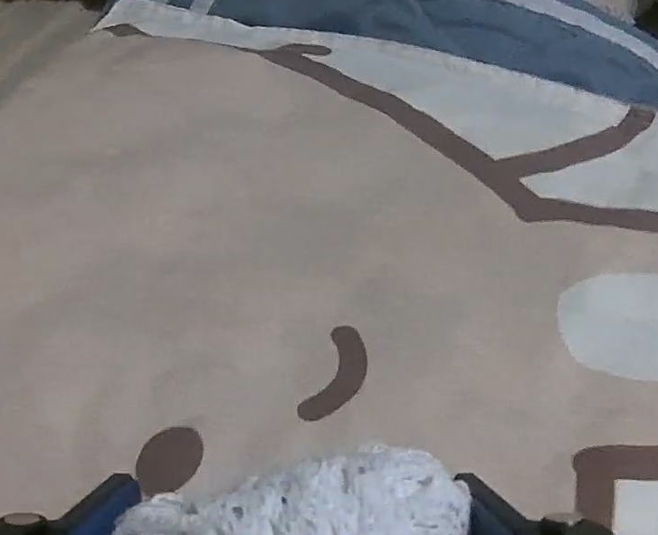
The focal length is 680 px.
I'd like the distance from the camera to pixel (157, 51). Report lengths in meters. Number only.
0.285
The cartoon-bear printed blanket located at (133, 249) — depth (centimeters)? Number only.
21.3
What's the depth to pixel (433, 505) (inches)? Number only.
4.6
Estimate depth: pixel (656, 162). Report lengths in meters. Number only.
0.259
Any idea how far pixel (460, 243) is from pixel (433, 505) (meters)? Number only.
0.126
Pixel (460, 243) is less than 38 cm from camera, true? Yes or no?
yes
